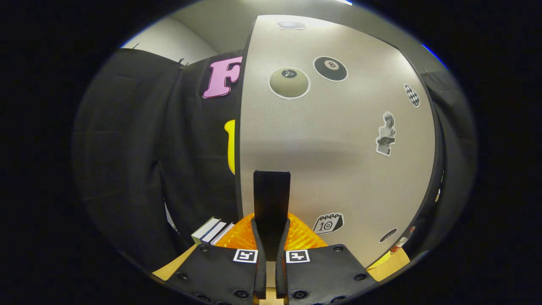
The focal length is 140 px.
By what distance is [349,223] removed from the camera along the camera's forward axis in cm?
15.8

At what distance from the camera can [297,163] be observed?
15.3 cm

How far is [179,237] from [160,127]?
868mm

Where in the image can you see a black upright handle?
(272,190)

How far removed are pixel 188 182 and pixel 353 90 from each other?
0.796 meters

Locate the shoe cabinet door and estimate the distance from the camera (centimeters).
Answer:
(338,140), 14.7 centimeters

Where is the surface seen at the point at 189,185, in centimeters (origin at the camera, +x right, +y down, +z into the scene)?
(-46.6, 16.9, 63.7)

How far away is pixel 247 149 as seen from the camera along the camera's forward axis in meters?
0.150

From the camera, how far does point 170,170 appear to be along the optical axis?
631mm

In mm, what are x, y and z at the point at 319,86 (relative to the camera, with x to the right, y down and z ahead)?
(54, -99, 141)

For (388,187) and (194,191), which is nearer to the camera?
(388,187)

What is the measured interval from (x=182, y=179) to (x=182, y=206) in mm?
192

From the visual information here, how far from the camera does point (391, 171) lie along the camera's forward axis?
14.6 centimetres

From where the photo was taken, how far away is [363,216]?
15.6 centimetres

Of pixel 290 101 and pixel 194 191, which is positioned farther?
pixel 194 191

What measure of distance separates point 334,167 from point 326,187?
0.094 ft

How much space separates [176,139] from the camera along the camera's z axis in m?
0.634

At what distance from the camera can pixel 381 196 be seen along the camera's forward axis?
15.1cm

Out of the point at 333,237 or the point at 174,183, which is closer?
the point at 333,237
